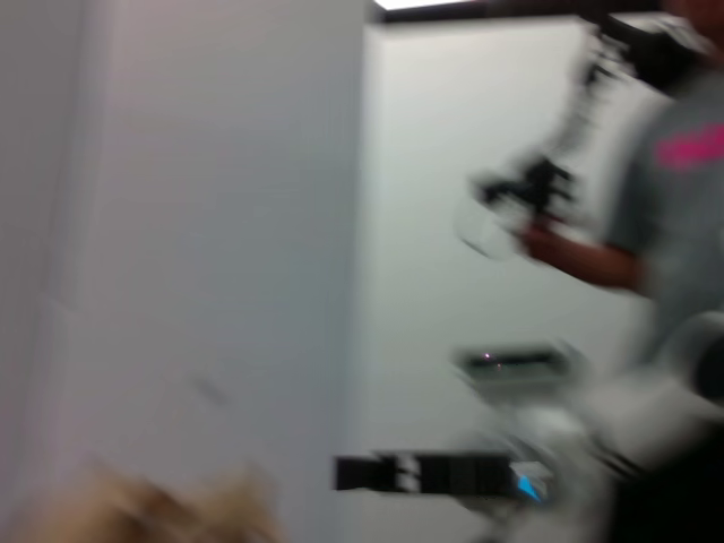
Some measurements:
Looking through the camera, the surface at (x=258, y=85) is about 101 centimeters away.
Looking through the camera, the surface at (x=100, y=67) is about 97 centimeters away.
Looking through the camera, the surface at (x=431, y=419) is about 243 centimeters away.
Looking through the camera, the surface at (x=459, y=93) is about 267 centimeters away.
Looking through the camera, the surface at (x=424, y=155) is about 259 centimeters away.
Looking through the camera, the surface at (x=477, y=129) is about 264 centimeters away.
